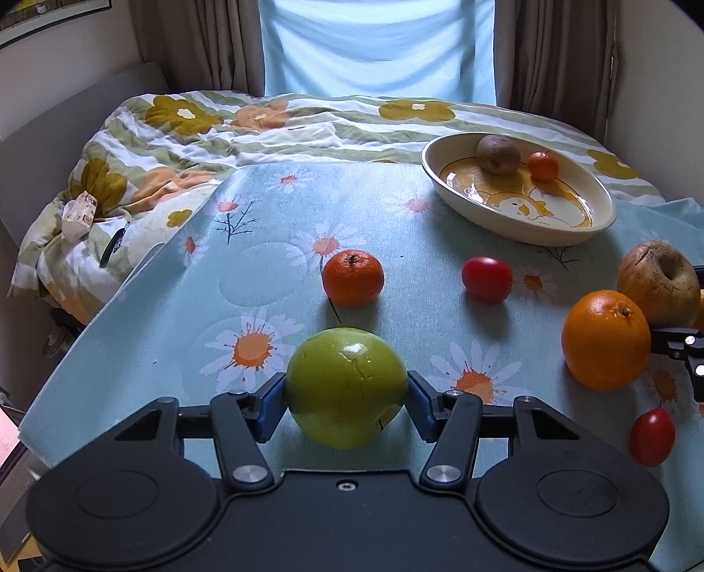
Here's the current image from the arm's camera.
Question: Compute the depth of the spot at pixel (524, 544) in camera coordinates.
Options: 0.038 m | 0.077 m
Answer: 0.038 m

Question: Depth of the spot at pixel (540, 74) from the viewer?
Options: 1.622 m | 0.967 m
Answer: 0.967 m

Question: Please tell me the depth of the spot at pixel (436, 78) as seen from the camera.
Options: 0.262 m | 0.569 m | 1.236 m
Answer: 1.236 m

Question: What's the distance to the spot at pixel (466, 236) from the camera position?
Options: 0.250 m | 0.116 m
Answer: 0.250 m

Question: How far into the scene is the spot at pixel (323, 319), counting from the camera?
Options: 0.354 m | 0.207 m
Answer: 0.207 m

